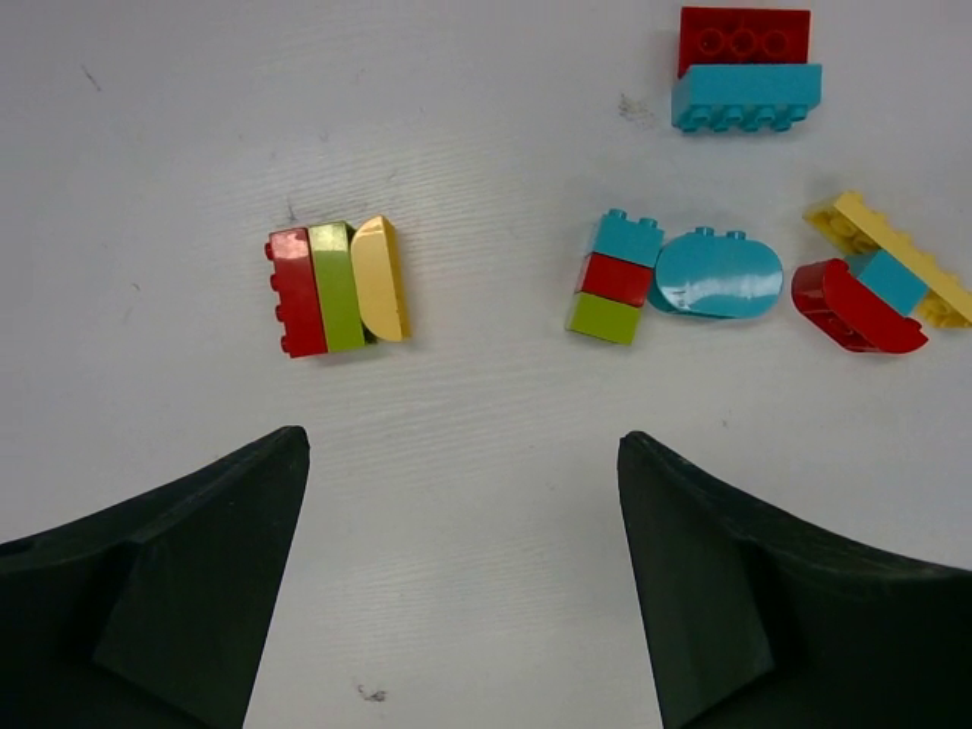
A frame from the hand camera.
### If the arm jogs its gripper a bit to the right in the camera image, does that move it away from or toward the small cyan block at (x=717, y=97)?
toward

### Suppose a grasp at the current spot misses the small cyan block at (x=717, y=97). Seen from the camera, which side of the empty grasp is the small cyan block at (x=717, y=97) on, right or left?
right

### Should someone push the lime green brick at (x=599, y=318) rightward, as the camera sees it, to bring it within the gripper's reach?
no

